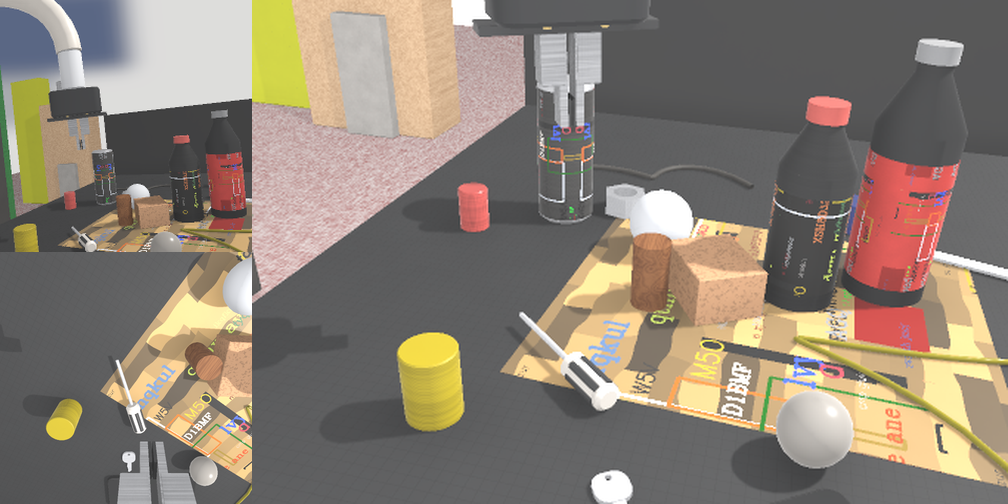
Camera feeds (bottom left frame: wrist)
if the hand moves 0.18 meters straight ahead, does it still fall short of the cylinder @ [203, 361]
(yes/no)
no
Is it a move to the right to line the TCP up with the key @ [128, 459]? (yes/no)
no
How far forward of the tool tip is the box @ [242, 365], along the tool axis?
0.119 meters
What planar move lines the claw up with the box @ [242, 365], no forward motion?
0.112 meters right / 0.017 meters up
Does the robot need to move its hand up or down, as its camera sees things, to point at the key @ [128, 459]?
down
how far is the cylinder @ [203, 361] off the gripper centerline, left or right?
0.062 meters right
How far must the fingertips go to be at the screwdriver @ [133, 408]?
0.149 meters
Tell me whether the jaws would still fall short of the key @ [128, 459] once pushed 0.088 meters along their axis. (yes/no)
yes
